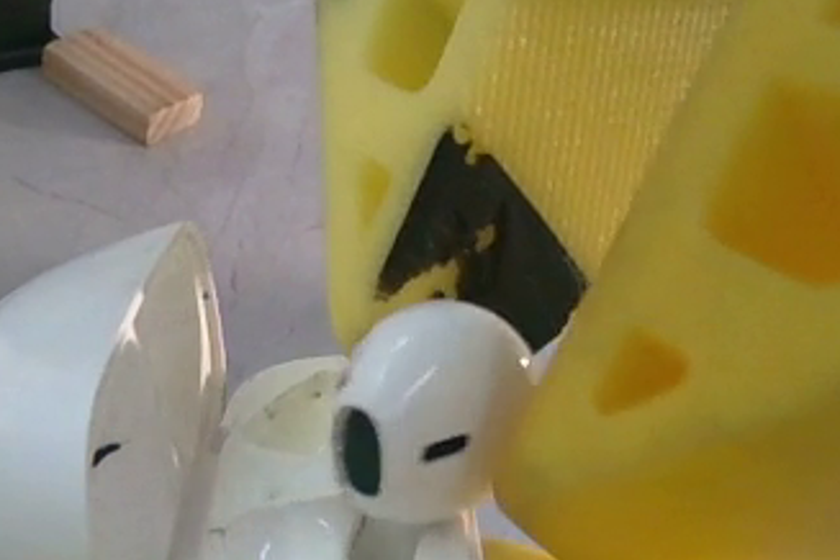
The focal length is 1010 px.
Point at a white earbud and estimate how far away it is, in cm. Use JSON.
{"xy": [435, 394], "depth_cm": 6.2}
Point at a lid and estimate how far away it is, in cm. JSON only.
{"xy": [75, 407], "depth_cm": 5.9}
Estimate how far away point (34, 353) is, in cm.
6.4
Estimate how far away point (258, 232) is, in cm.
36.3
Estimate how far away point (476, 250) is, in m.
0.084
